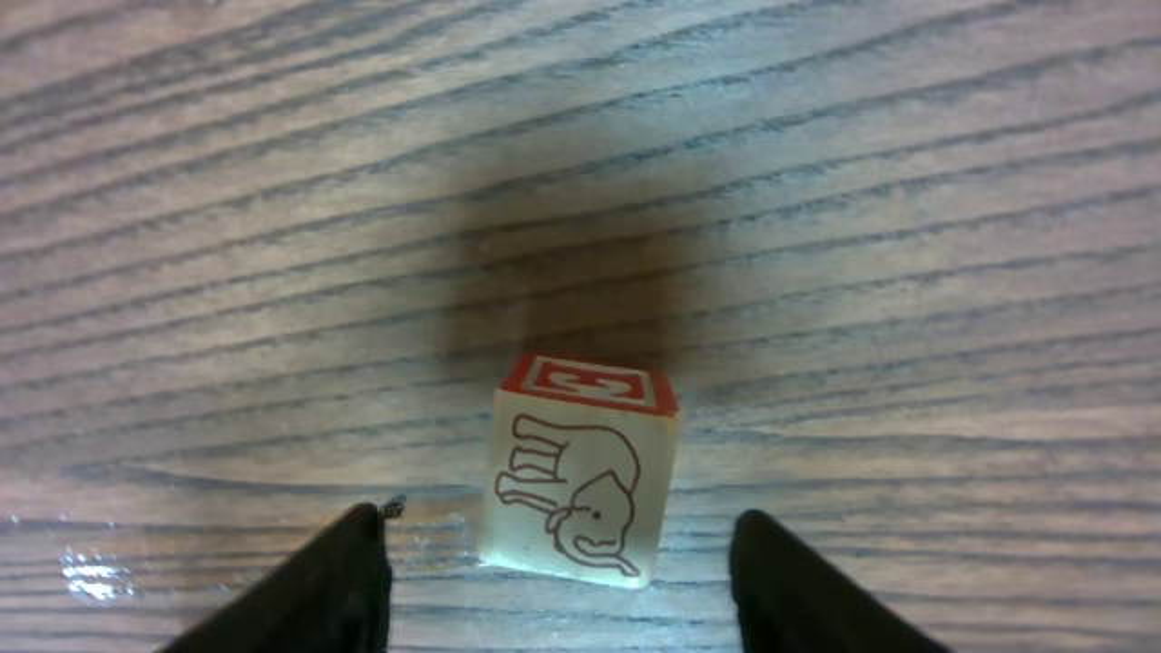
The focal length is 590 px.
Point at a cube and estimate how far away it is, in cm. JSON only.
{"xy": [586, 419], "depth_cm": 9.3}
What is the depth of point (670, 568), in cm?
12.9
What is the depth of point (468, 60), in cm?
11.1
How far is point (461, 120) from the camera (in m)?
0.11
